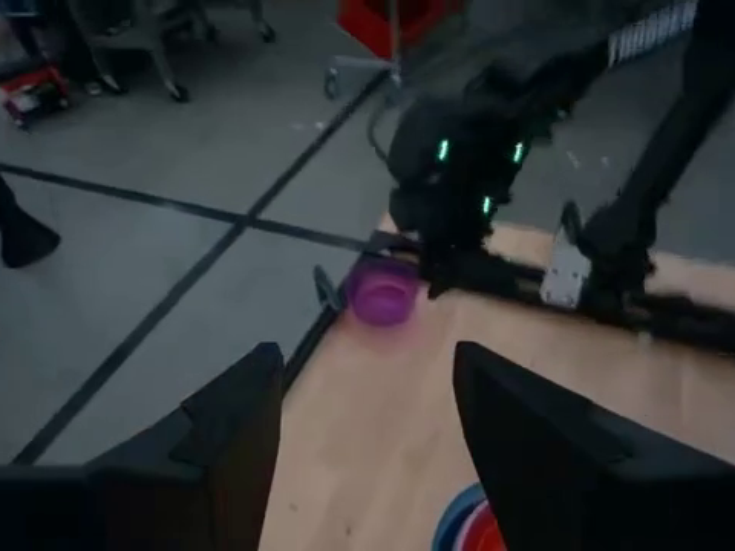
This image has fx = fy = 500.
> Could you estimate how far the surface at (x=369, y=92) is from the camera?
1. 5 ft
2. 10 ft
2
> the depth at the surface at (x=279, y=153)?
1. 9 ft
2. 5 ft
1
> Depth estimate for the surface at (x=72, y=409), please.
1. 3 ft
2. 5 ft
2
